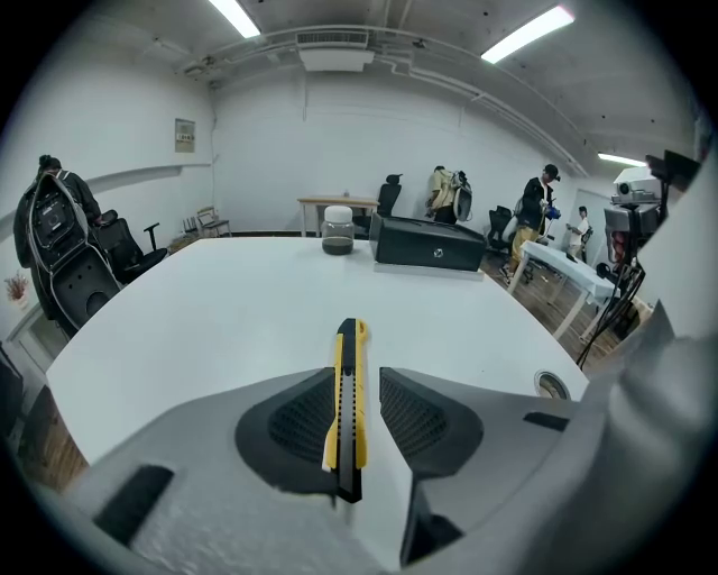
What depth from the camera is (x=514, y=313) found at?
24.4 centimetres

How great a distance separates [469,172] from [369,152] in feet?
5.996

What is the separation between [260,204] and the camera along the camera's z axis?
2659mm

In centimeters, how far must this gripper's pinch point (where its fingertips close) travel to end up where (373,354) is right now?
6.3

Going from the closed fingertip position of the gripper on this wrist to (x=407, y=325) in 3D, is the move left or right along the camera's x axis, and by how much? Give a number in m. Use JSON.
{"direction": "right", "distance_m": 0.055}

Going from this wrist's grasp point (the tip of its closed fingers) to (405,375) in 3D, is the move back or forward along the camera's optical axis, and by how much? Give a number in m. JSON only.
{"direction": "back", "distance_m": 0.021}

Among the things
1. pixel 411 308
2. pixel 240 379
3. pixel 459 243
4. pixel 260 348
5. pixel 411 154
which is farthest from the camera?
pixel 411 154

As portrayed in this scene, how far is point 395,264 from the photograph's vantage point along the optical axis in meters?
0.331

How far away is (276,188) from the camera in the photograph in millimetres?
2531

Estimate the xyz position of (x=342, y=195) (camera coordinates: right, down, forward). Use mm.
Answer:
(-275, -1529, 2658)

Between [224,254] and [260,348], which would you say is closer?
[260,348]

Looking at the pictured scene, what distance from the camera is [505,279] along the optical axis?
6.928 feet

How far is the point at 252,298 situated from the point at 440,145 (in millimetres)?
3439

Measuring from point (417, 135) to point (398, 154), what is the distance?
1.546ft

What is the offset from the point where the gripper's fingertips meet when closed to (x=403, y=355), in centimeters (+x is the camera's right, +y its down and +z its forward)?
(3.9, 2.1, 6.0)

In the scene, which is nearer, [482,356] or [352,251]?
[482,356]

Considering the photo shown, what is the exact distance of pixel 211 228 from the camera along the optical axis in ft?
6.842

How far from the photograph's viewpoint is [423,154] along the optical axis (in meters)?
2.292

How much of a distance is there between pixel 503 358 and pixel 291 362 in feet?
0.798

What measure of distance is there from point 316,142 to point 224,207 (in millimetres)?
2102

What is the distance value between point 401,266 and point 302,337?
0.756ft

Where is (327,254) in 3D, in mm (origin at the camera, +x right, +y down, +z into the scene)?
(-76, -76, 393)

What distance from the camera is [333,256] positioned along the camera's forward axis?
38.3cm

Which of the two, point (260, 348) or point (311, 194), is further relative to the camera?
point (311, 194)

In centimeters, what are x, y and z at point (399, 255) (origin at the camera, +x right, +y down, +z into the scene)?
(8.0, -6.0, 32.2)

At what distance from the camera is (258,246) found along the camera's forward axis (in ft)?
1.366

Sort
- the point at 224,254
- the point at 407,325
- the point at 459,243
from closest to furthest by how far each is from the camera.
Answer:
the point at 407,325 → the point at 459,243 → the point at 224,254
